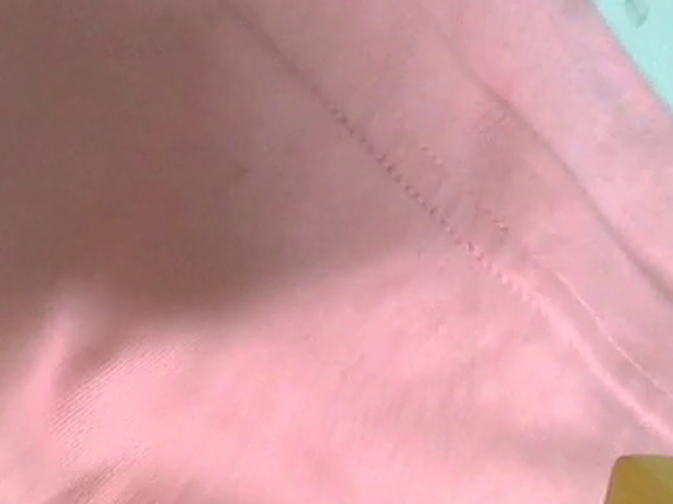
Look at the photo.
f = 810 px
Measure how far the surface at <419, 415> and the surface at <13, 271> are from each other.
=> 7.7 centimeters
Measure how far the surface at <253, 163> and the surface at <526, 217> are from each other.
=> 5.7 centimeters
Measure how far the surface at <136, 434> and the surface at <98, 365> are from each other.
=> 1.3 centimeters
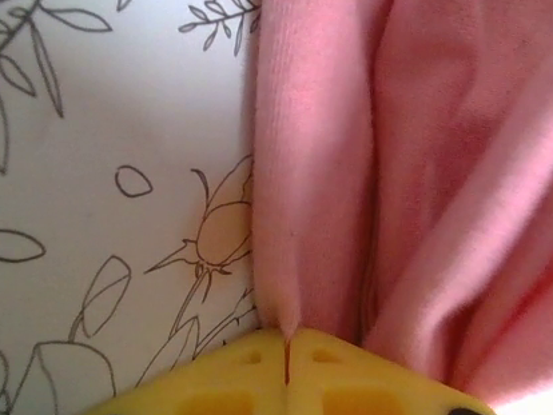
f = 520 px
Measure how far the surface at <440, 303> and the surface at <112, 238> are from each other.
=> 4.8 centimeters
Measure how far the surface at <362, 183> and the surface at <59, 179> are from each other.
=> 5.3 centimeters
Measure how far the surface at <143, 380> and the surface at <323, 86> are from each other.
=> 5.0 centimeters
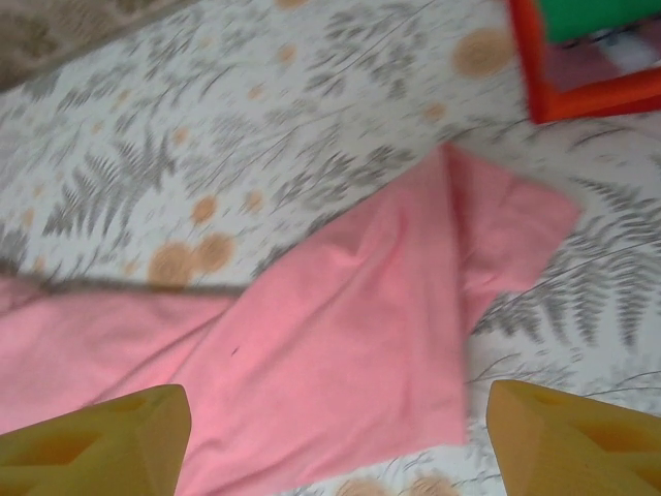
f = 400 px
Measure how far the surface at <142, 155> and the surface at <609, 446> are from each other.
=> 38.7 centimeters
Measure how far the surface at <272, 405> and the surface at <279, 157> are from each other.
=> 17.9 centimeters
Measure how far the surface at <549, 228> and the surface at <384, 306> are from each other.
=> 10.7 centimeters
